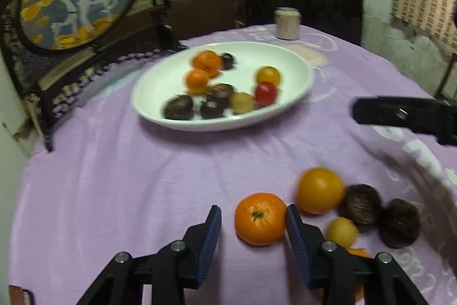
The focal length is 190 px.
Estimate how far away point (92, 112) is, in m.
0.271
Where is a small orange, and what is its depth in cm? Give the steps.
Location: (259, 217)
Endpoints: (258, 245), (261, 192)
Size in pixels = sqrt((261 - 258)^2 + (245 - 192)^2) = 53 px
Actual size: about 3.6 cm
Depth = focal length * actual size / size in pixels = 190 * 3.6 / 53 = 12.9 cm
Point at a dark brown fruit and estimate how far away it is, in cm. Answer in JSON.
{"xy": [399, 224], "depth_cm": 11.1}
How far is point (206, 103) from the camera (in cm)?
19.7
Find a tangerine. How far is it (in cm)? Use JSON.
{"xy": [196, 80], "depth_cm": 23.3}
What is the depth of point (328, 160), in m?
0.180
